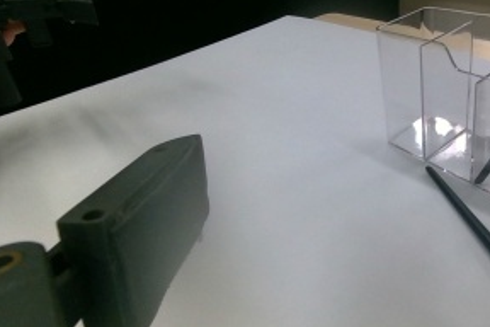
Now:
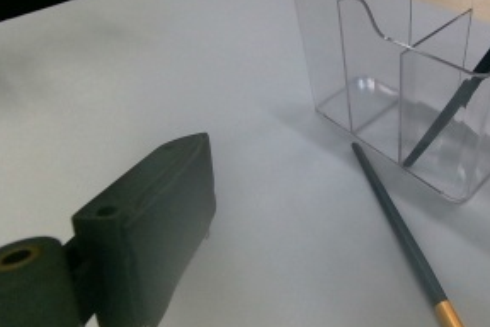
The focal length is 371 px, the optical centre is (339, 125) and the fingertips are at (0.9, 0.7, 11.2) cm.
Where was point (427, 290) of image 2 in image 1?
out of view
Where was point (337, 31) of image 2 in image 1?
[418, 71]
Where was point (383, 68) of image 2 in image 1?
[457, 100]
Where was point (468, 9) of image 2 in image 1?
out of view
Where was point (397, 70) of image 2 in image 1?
[471, 99]
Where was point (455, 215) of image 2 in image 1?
out of view
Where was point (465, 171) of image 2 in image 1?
out of view
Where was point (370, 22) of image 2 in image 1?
[449, 61]
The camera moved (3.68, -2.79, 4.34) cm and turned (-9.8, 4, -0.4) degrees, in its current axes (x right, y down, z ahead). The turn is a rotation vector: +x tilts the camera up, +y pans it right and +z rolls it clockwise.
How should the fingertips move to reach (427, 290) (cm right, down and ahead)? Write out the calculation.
In image 1: out of view, so can't triangulate
Estimated depth ≈ 16.5 cm
Right of the camera = (x - centre x) × depth / focal length = (427 - 339) × 16.5 / 371 = 3.9 cm
Down from the camera = (y - centre y) × depth / focal length = (290 - 125) × 16.5 / 371 = 7.3 cm
From the fingertips = (right, down, depth) - fingertips = (3.9, 7.3, 16.5) - (0.9, 0.7, 11.2) = (3.0, 6.6, 5.3) cm
Between the fingers? no
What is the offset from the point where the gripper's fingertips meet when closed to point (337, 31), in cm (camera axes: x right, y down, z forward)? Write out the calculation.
In image 1: (418, 71)
Lens distortion: small
With the camera's turn undone = (418, 71) rotated by (9.8, -4, 0.4) degrees = (394, 5)
Shift in x = 394 - 337 = 57 px
Pixels from centre = 394 - 339 = 55 px
Depth = (focal length × move right - pixels from centre × move ahead) / shift = (371 × 3.68 - 55 × 4.34) / 57 = (1365.28 - 238.7) / 57 = 1126.58 / 57 = 19.8 cm
Right of the camera = (x - centre x) × depth / focal length = (337 - 339) × 19.8 / 371 = -0.1 cm
Down from the camera = (y - centre y) × depth / focal length = (31 - 125) × 19.8 / 371 = -5.0 cm
From the fingertips = (right, down, depth) - fingertips = (-0.1, -5.0, 19.8) - (0.9, 0.7, 11.2) = (-1.0, -5.7, 8.6) cm
Between the fingers? no
